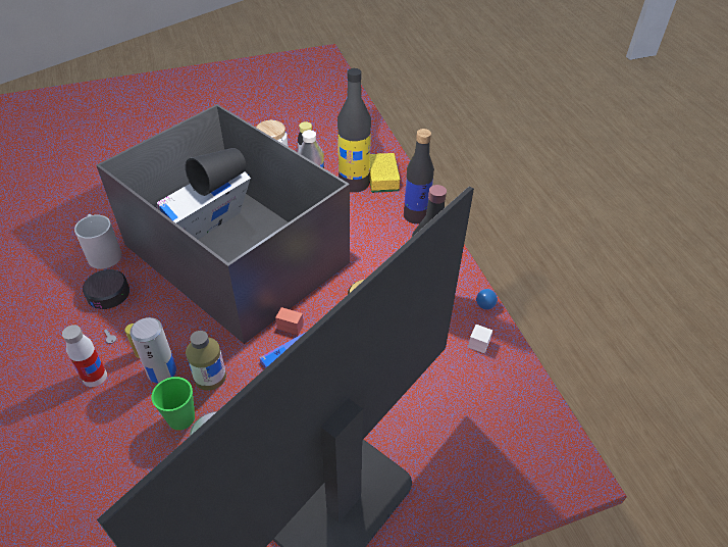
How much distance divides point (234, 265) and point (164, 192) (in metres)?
0.43

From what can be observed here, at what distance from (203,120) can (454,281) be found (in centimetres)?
74.5

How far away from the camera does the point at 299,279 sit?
128.7 centimetres

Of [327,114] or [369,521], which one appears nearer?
[369,521]

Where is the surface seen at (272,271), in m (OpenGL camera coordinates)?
(-0.170, 0.003, -1.205)

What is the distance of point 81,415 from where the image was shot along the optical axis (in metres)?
1.15

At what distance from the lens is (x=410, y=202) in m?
1.46

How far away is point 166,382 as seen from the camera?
43.57 inches

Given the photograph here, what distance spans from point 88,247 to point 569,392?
1.50 meters

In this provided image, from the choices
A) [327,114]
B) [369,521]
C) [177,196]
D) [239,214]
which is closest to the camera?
[369,521]

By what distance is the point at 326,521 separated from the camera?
1.01 m

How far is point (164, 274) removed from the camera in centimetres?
135.8

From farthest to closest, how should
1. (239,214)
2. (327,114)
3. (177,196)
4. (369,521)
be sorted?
(327,114)
(239,214)
(177,196)
(369,521)

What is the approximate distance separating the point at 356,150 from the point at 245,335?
20.10 inches

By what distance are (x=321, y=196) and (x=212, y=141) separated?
1.056ft

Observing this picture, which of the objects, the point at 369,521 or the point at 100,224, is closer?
the point at 369,521

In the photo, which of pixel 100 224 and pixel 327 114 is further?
pixel 327 114

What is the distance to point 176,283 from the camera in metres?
1.33

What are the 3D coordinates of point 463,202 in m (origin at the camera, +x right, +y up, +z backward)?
(0.131, 0.093, -0.846)

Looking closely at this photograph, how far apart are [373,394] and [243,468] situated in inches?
10.62

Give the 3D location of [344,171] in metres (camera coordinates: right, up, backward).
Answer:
(-0.047, 0.241, -1.535)

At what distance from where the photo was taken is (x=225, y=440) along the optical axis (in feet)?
2.11

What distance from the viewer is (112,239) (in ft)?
4.47
